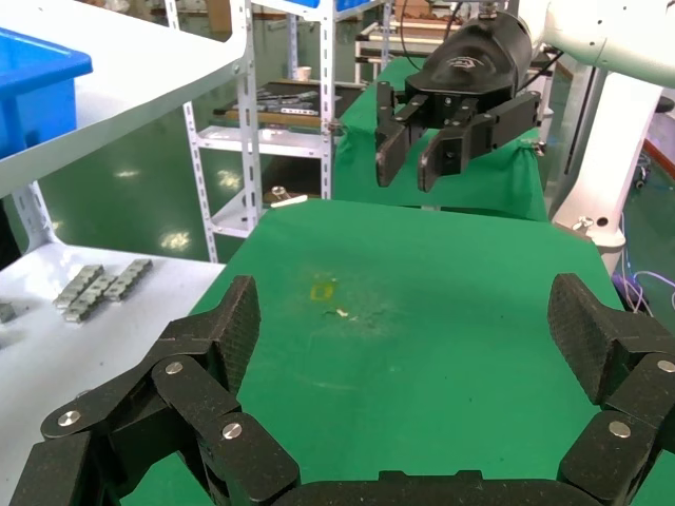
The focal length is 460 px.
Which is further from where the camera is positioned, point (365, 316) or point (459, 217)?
point (459, 217)

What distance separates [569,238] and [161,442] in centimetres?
79.8

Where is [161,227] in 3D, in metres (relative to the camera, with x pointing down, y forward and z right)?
(-0.127, 2.338, -0.865)

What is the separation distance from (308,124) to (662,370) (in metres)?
1.45

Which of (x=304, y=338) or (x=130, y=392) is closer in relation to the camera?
(x=130, y=392)

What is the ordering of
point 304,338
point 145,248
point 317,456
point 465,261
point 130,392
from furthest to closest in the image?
point 145,248, point 465,261, point 304,338, point 317,456, point 130,392

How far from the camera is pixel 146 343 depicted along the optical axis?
0.69 meters

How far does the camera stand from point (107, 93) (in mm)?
503

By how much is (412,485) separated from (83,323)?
771 millimetres

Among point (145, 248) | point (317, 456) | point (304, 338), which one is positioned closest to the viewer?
point (317, 456)

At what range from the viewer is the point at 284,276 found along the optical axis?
666mm

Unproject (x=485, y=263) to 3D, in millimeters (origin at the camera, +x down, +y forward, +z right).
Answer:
(16, 703, 232)

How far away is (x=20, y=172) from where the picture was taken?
37.5 centimetres

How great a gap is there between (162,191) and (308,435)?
2.44 meters

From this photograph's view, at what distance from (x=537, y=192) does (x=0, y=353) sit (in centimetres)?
116.1

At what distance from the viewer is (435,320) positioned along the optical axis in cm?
59.2

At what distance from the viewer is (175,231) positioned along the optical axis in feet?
7.55

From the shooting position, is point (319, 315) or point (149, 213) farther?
point (149, 213)

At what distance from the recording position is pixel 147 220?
238.7 centimetres

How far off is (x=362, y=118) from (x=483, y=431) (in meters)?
1.00

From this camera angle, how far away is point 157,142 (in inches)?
127.86

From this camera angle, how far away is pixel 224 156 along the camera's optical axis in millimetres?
3028

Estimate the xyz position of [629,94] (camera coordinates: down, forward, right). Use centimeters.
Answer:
(-46.6, 128.2, 85.4)
